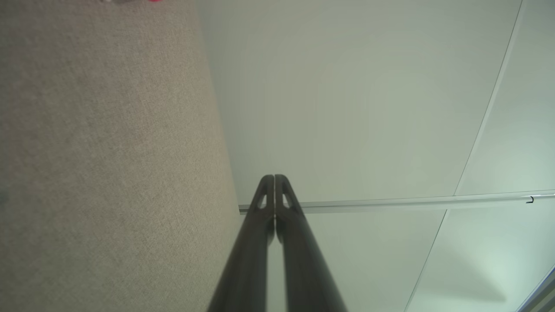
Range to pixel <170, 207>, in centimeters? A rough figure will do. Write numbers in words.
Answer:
Twenty-three centimetres
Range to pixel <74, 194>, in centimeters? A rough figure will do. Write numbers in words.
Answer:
Fourteen centimetres
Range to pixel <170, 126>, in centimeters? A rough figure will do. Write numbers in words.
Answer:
Twenty-four centimetres
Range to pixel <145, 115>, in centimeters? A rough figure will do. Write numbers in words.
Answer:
Twenty centimetres
